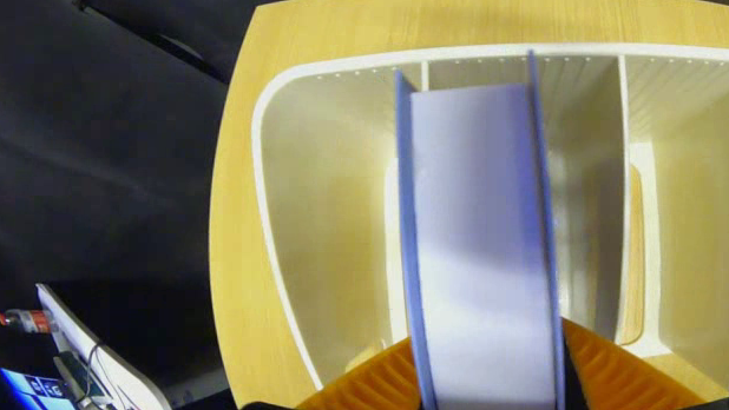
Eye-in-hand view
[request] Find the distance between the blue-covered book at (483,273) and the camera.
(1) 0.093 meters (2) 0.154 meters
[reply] 1
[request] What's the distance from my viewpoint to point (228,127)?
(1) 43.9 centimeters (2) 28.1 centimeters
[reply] 1
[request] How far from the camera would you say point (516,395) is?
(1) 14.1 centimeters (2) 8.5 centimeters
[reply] 2
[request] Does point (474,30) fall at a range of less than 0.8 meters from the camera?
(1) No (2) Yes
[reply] 2
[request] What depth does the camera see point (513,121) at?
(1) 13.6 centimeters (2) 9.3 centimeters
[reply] 2
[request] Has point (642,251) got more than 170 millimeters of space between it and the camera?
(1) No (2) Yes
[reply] 2
